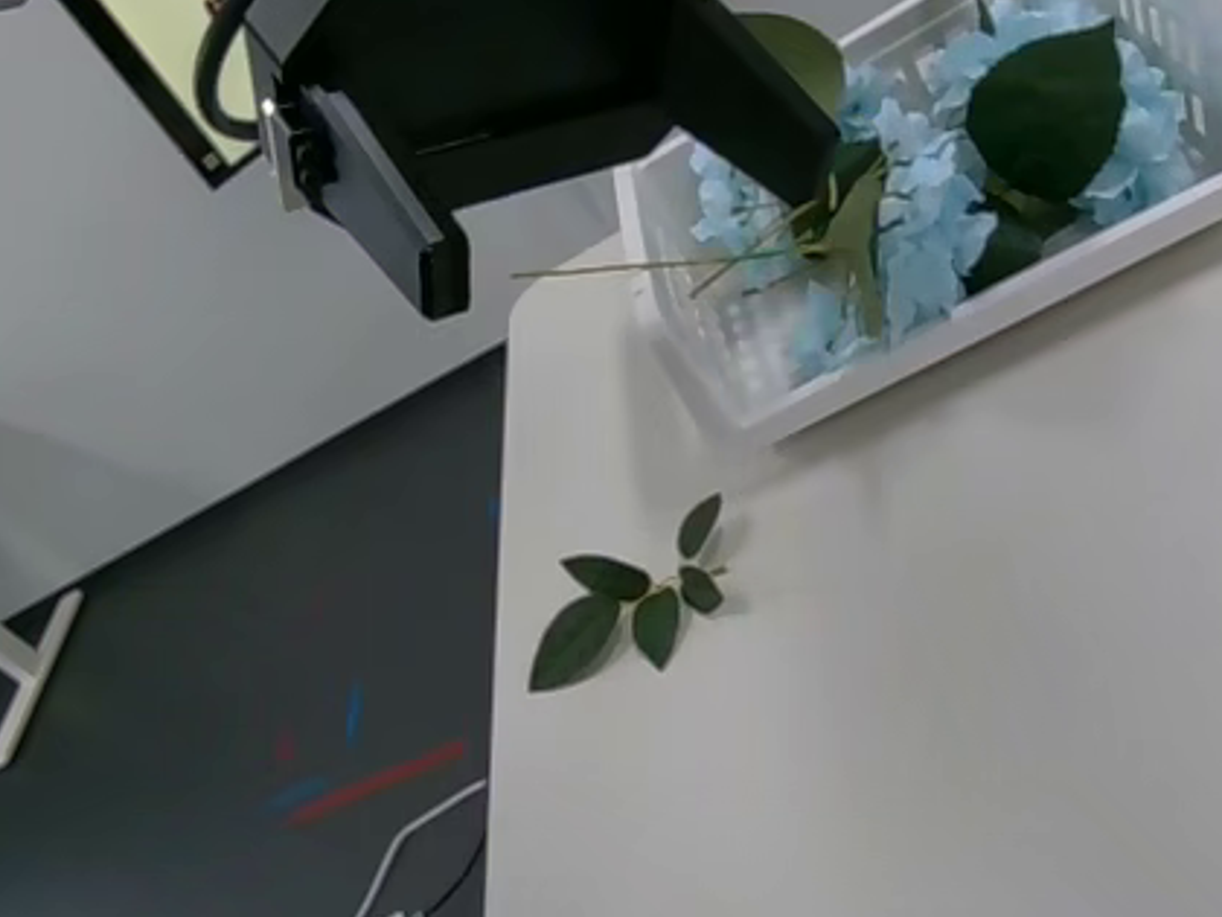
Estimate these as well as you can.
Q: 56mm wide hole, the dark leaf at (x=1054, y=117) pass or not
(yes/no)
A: No.
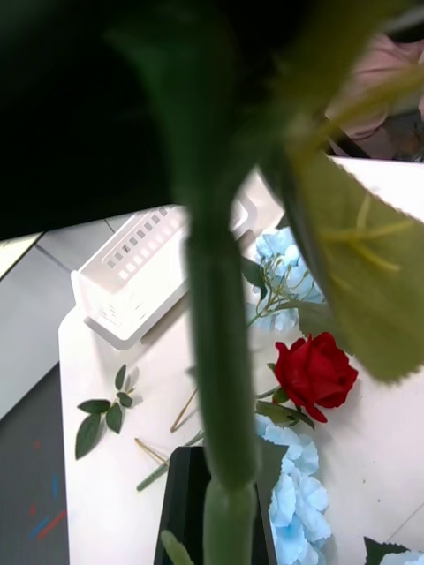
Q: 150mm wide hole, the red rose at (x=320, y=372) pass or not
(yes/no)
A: Yes.
